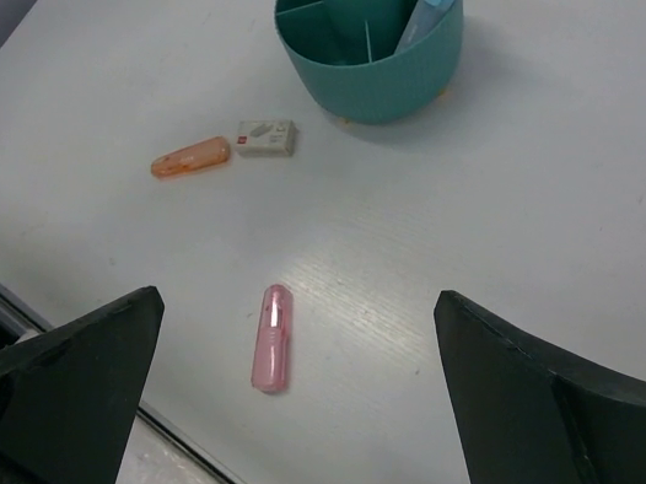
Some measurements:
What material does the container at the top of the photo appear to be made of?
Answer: The container appears to be made of plastic.
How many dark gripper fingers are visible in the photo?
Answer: Two dark gripper fingers are visible.
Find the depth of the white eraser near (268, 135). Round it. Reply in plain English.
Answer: The camera sees the white eraser near (268, 135) at a depth of 45 cm.
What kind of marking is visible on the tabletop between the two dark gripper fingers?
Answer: Faint scuff marks or small scratches are visible on the tabletop there.
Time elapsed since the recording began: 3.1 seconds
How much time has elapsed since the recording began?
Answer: The time elapsed since the recording began is 3.1 seconds.
